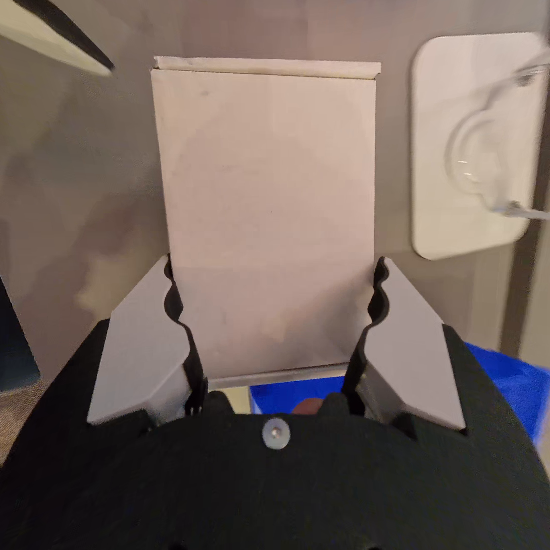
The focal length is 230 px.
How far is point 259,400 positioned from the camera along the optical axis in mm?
215

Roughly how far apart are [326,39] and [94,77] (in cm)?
20.3

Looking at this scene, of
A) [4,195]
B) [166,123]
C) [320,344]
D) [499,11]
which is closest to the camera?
[166,123]

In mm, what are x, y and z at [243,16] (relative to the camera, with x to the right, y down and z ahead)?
(-26, -220, 196)

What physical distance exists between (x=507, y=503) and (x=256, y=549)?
48mm

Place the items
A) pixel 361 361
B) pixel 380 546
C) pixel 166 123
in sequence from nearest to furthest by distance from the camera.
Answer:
pixel 380 546, pixel 361 361, pixel 166 123

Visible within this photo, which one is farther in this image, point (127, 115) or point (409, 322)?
point (127, 115)

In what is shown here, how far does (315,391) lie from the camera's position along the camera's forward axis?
0.737 feet

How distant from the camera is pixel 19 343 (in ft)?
0.760

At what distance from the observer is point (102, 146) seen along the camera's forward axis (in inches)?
7.74

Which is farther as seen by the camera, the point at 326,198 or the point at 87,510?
the point at 326,198

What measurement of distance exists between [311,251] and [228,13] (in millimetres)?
229

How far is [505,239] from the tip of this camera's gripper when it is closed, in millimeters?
337

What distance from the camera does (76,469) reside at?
0.047 m

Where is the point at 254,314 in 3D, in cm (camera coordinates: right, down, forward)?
(-1.1, 2.0, 11.9)

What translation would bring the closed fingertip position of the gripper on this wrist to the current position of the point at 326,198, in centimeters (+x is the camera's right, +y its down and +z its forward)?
(2.5, -2.4, -3.8)

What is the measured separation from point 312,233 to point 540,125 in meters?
0.379

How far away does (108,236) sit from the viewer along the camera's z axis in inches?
8.37

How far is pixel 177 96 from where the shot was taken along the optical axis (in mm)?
101

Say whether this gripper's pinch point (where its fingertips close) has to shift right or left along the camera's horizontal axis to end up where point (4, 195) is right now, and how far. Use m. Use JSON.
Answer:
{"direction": "left", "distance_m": 0.223}

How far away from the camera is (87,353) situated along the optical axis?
7.1cm

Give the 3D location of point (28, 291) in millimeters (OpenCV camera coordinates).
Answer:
(-223, 15, 208)

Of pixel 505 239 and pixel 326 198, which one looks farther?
pixel 505 239

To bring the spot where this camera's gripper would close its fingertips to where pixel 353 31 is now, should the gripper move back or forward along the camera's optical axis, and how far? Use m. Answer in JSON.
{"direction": "forward", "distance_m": 0.064}

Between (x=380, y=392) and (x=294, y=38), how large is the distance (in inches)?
11.19

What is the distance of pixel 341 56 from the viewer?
0.219 metres

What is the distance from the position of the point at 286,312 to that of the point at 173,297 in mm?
55
